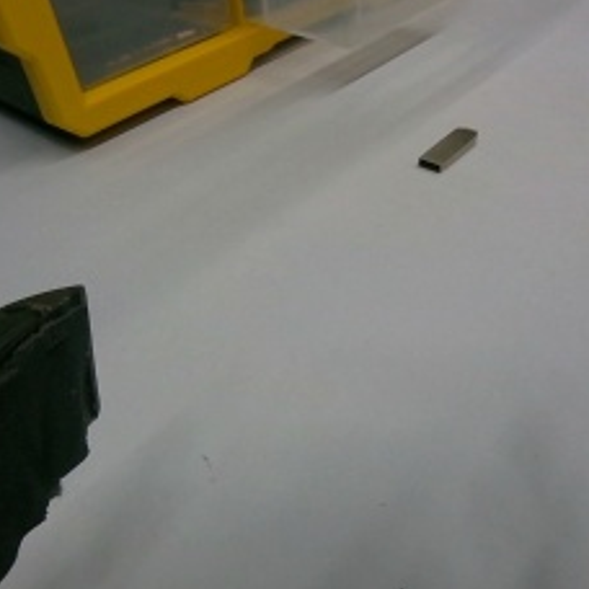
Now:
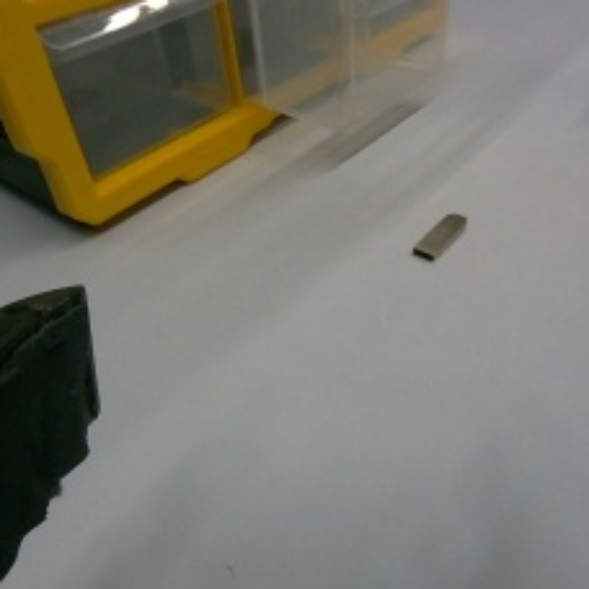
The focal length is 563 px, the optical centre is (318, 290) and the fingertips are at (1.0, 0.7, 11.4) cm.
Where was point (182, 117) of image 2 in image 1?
[178, 36]
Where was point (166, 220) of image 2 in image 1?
[159, 137]
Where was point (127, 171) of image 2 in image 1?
[118, 83]
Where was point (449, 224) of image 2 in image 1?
[458, 137]
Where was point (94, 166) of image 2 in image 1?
[83, 76]
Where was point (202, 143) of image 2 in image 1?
[199, 58]
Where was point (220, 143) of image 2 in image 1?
[219, 61]
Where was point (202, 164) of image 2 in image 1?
[199, 83]
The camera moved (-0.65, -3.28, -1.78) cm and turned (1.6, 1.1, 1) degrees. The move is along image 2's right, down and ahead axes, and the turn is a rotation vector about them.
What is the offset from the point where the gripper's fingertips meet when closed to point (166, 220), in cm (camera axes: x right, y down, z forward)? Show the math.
Same point in image 1: (159, 137)
Lens distortion: small
Corrected for the turn = (159, 137) rotated by (-1.6, -1.1, -1) degrees = (146, 156)
Parallax in y = 156 - 220 = -64 px
Pixels from centre = 156 - 290 = -134 px
Depth = (focal length * move down - pixels from centre * move ahead) / parallax = (563 * (-3.28) - (-134) * (-1.78)) / (-64) = (-1846.64 - 238.52) / (-64) = -2085.16 / (-64) = 32.6 cm
Right of the camera = (x - centre x) * depth / focal length = (166 - 318) * 32.6 / 563 = -8.8 cm
Down from the camera = (y - centre y) * depth / focal length = (220 - 290) * 32.6 / 563 = -4.1 cm
Offset = (right, down, depth) - fingertips = (-8.8, -4.1, 32.6) - (1.0, 0.7, 11.4) = (-9.8, -4.8, 21.2) cm
Between the fingers? no
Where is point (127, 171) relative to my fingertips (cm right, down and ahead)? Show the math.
Same point in image 1: (118, 83)
Lens distortion: small
Corrected for the turn = (118, 83) rotated by (-1.6, -1.1, -1) degrees = (104, 103)
Parallax in y = 103 - 171 = -68 px
Pixels from centre = 103 - 290 = -187 px
Depth = (focal length * move down - pixels from centre * move ahead) / parallax = (563 * (-3.28) - (-187) * (-1.78)) / (-68) = (-1846.64 - 332.86) / (-68) = -2179.5 / (-68) = 32.1 cm
Right of the camera = (x - centre x) * depth / focal length = (127 - 318) * 32.1 / 563 = -10.9 cm
Down from the camera = (y - centre y) * depth / focal length = (171 - 290) * 32.1 / 563 = -6.8 cm
Offset = (right, down, depth) - fingertips = (-10.9, -6.8, 32.1) - (1.0, 0.7, 11.4) = (-11.9, -7.5, 20.7) cm
Between the fingers? no
